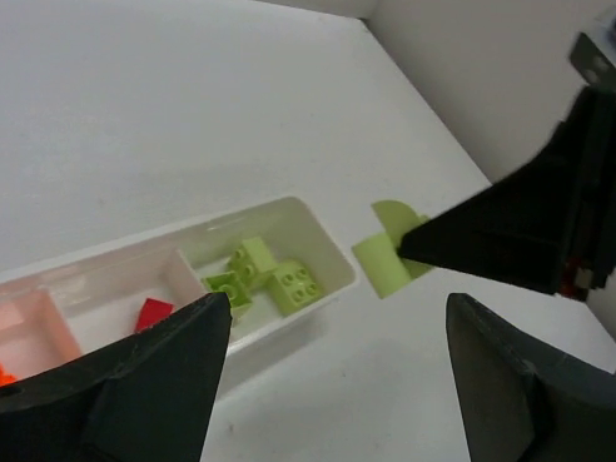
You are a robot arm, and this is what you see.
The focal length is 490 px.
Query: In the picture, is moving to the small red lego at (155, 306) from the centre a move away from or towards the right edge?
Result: Away from.
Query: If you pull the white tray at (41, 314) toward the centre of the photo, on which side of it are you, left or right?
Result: Right.
